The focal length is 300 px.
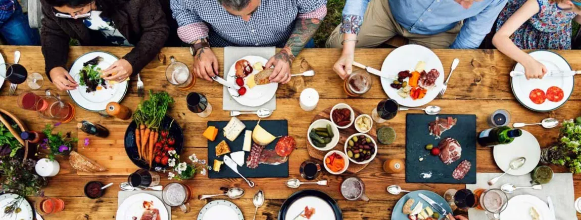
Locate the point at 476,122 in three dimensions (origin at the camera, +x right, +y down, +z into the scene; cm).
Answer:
(117, 8, 186)

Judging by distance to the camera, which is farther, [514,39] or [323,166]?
[514,39]

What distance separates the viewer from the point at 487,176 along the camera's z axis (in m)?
1.81

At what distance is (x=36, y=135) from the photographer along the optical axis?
5.69 feet

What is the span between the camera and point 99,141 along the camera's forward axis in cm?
181

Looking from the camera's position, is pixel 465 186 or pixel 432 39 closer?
pixel 465 186

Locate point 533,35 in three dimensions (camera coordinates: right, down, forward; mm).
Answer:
(1853, -570, 2252)

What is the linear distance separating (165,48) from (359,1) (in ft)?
4.29

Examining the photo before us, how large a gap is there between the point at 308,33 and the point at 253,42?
1.52ft

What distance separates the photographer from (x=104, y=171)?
1797mm

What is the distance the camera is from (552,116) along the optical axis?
6.13ft

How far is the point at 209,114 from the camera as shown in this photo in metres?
1.84

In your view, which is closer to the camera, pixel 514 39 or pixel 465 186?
pixel 465 186

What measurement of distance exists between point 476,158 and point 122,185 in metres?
2.15

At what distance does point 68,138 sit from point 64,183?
0.89 feet

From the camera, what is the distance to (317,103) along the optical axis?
1.82m

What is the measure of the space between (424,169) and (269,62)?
116 centimetres

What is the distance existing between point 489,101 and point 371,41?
1065mm

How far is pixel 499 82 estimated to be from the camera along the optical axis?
1.89 metres

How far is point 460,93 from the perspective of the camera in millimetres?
1881

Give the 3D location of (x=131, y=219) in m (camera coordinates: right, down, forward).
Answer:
(-0.94, 0.65, 1.75)
